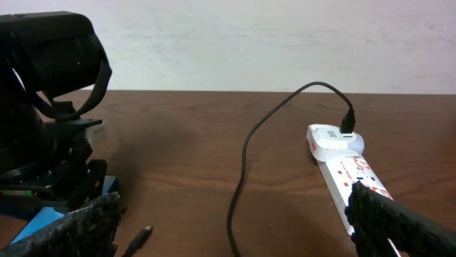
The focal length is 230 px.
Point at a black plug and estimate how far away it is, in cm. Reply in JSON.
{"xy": [347, 126], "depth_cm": 31.8}
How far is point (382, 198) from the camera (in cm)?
8.0
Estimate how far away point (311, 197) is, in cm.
30.5
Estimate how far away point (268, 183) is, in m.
0.327
